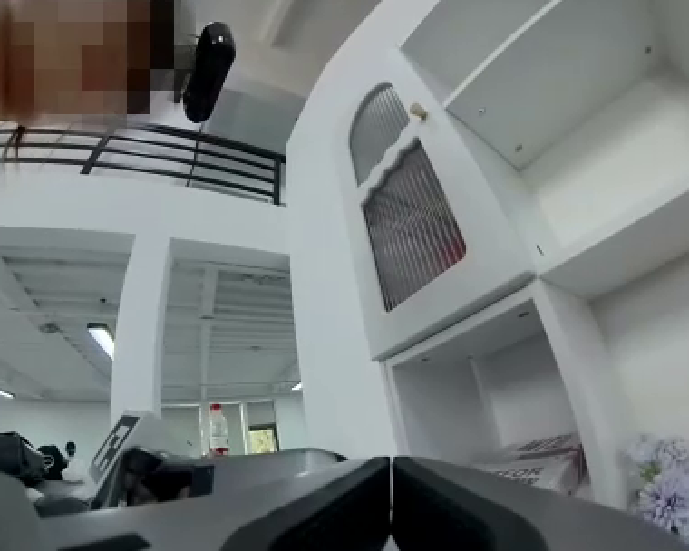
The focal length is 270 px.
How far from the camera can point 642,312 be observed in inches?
10.56

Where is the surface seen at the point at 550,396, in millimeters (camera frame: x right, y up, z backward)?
(365, -212, -374)

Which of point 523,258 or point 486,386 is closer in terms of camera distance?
point 523,258

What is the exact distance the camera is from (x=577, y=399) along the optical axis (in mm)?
177

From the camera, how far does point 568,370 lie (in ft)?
0.629

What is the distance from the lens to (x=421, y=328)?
353 millimetres

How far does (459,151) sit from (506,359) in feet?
1.316

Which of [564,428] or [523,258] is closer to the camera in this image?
[523,258]

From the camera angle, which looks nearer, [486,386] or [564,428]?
[564,428]

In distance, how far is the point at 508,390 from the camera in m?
0.451

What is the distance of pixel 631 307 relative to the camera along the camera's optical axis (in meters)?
0.285

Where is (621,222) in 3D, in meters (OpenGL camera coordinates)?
(0.237, 0.057, -0.168)

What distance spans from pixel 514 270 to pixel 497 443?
1.380ft

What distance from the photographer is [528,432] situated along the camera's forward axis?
0.393 m

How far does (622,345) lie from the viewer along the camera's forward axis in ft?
0.938

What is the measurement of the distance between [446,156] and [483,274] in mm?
186

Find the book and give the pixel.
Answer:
[546,464]

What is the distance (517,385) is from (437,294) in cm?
30.0
